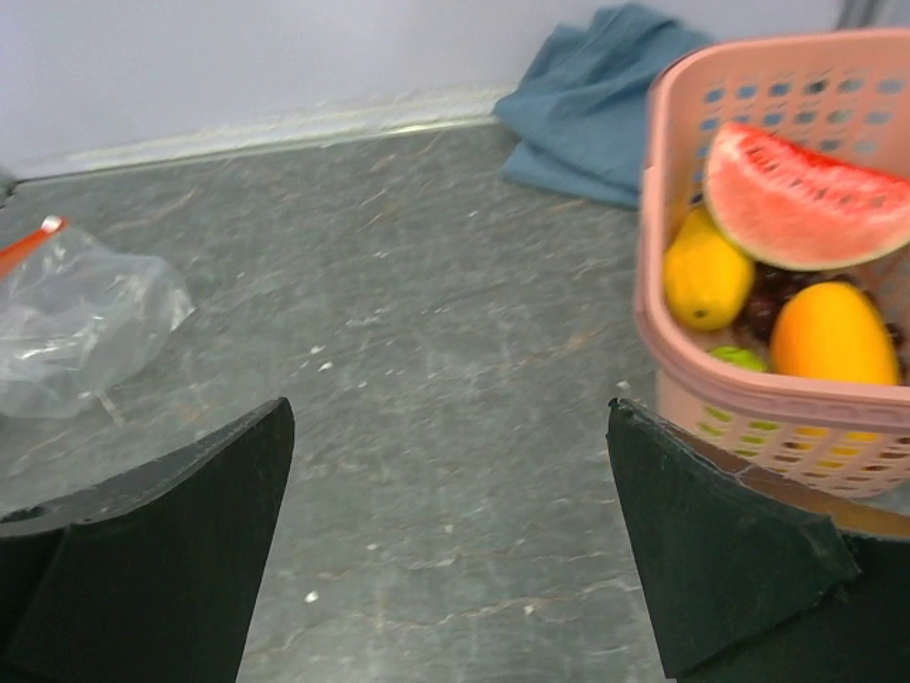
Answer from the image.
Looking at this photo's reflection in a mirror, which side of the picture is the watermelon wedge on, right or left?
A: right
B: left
B
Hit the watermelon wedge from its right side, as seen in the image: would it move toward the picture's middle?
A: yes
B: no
A
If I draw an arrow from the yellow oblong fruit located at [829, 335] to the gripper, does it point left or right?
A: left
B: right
A
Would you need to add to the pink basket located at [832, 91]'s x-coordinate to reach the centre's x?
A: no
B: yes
A
